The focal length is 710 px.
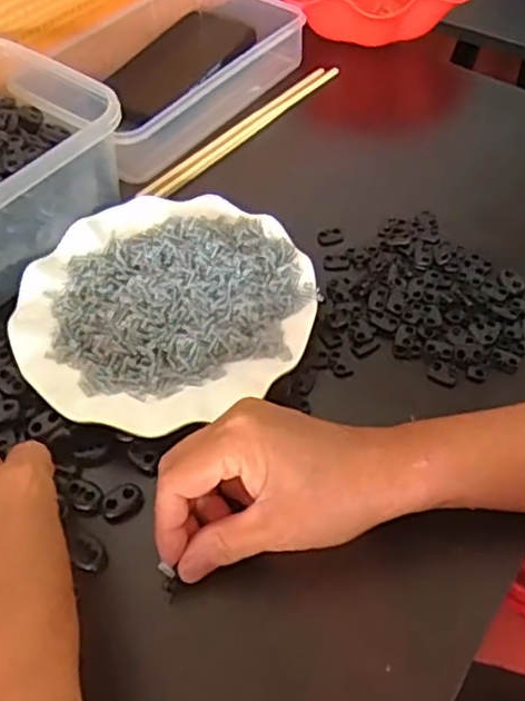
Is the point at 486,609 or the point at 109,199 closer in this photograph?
the point at 486,609

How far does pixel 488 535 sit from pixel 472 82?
0.424 metres

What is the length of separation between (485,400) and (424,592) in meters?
0.121

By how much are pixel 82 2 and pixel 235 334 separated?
1.177ft

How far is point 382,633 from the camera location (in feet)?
1.165

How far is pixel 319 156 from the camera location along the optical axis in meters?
0.599

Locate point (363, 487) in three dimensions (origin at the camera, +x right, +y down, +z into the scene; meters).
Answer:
(0.047, 0.063, 0.332)

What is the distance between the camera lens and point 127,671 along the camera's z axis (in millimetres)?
352

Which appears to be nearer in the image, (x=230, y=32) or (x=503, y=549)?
(x=503, y=549)

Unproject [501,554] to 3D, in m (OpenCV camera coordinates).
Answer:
(0.120, 0.101, 0.359)

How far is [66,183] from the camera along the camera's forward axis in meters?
0.483

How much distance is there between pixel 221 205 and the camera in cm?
49.6

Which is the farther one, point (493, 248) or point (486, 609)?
point (493, 248)

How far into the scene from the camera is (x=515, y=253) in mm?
485

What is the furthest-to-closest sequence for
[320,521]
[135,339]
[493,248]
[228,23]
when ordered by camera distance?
[228,23]
[493,248]
[135,339]
[320,521]

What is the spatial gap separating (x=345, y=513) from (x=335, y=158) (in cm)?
35.9

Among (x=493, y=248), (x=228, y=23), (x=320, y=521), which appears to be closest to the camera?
(x=320, y=521)

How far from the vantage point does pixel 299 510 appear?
1.093 ft

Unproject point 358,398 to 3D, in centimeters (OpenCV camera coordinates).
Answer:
(5.8, 2.8, 42.4)

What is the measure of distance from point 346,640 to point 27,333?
0.831ft

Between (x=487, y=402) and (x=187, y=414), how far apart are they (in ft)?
0.584

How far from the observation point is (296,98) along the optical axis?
24.12 inches

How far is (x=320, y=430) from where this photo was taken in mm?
346
